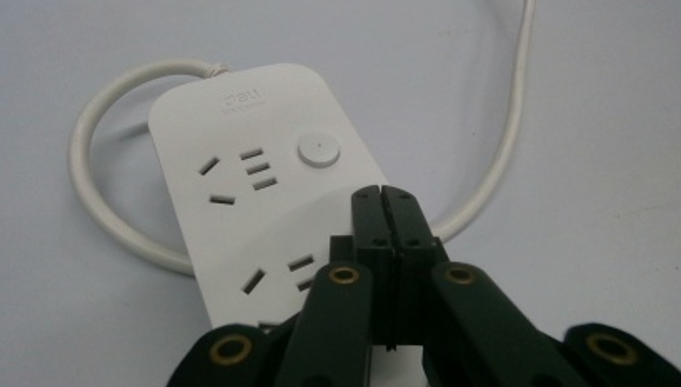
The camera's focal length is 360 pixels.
Which is nearest the camera out of the surface at (280, 301) and the surface at (623, 112)?
Answer:
the surface at (280, 301)
the surface at (42, 257) further from lens than the surface at (378, 331)
True or false?
Answer:
true
Tell me the distance between the camera and the surface at (347, 125). (Unit: cm)
Answer:
13 centimeters
